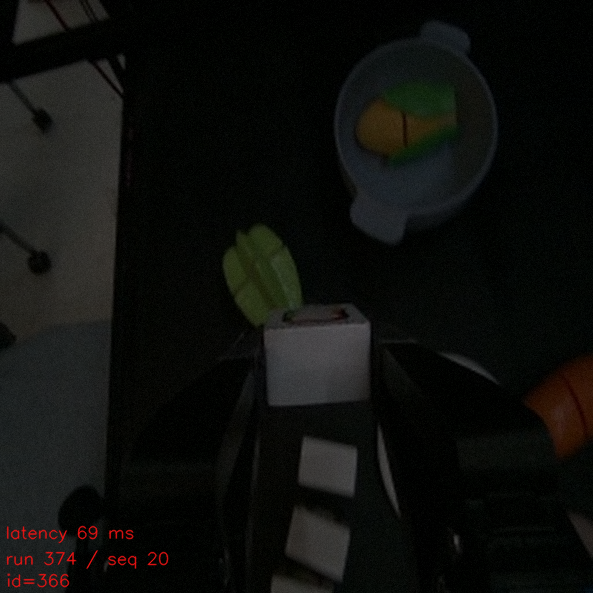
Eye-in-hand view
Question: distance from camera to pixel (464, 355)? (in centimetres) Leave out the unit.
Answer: 27.7

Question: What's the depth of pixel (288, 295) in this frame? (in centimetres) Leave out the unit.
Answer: 27.7

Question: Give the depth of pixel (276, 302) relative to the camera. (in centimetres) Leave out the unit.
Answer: 27.5

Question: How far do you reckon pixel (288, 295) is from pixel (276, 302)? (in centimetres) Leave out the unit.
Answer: 1.0

